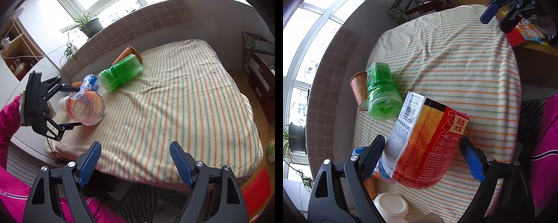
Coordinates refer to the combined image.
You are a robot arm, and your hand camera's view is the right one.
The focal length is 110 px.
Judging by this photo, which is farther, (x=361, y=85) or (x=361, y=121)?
(x=361, y=121)

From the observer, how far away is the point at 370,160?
75 millimetres

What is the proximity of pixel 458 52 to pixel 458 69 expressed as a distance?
0.04m

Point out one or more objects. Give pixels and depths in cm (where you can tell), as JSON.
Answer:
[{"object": "green bottle", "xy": [381, 92], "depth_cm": 16.0}, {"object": "clear red-labelled cup", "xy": [424, 144]}, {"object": "upturned white cup", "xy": [391, 205]}, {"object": "brown paper cup", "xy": [358, 89], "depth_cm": 21.5}]

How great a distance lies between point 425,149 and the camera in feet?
0.28

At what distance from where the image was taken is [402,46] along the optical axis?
249mm

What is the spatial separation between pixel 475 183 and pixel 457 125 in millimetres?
112

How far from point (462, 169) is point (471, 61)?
0.17 meters

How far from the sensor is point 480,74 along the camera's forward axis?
0.14 metres

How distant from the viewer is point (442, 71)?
17.5cm

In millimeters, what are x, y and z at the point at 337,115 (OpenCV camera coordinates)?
(-334, 26, 330)

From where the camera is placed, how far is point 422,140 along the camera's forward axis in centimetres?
8.4

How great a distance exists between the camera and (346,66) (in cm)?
34.5

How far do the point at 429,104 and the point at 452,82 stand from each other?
0.10 metres

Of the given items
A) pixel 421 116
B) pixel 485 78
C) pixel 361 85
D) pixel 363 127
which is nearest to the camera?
pixel 421 116

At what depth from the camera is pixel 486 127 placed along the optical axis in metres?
0.12

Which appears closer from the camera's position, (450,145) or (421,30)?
(450,145)

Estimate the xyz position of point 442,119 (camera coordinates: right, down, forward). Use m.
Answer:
(0.018, 0.008, 0.084)
